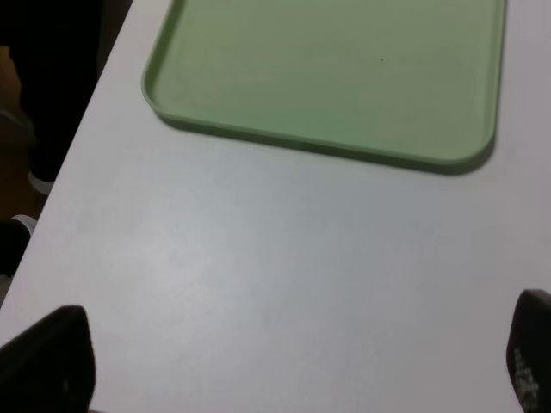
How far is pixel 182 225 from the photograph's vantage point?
0.363 metres

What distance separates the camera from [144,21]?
435mm

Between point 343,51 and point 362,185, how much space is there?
0.378ft

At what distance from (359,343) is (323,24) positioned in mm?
251

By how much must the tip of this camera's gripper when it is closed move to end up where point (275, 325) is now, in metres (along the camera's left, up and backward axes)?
(0.007, -0.044, -0.208)

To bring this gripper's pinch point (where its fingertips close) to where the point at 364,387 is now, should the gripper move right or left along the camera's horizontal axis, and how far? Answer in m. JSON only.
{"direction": "right", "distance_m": 0.047}

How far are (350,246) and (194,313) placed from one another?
0.112 metres

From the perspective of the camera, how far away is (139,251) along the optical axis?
0.357 metres

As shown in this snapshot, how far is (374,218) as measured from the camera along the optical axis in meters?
0.358

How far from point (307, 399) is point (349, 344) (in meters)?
0.042

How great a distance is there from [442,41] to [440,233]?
0.159 metres

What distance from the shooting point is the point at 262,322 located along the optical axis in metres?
0.333

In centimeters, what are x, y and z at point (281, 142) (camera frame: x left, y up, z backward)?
(-0.1, 4.9, -38.2)

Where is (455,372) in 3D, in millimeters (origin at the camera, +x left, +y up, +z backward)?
(-105, -98, -317)

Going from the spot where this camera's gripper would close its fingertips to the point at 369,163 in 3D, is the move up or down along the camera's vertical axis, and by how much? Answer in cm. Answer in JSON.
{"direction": "up", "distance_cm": 6.4}

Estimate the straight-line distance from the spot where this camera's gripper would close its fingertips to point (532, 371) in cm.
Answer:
5.2

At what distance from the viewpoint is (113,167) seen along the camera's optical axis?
0.383m

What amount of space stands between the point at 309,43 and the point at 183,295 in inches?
8.62

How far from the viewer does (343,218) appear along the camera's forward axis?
0.358 meters

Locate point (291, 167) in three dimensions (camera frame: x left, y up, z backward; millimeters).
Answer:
(-8, 31, -376)

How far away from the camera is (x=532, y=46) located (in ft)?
1.327

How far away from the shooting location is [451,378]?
31.5 cm
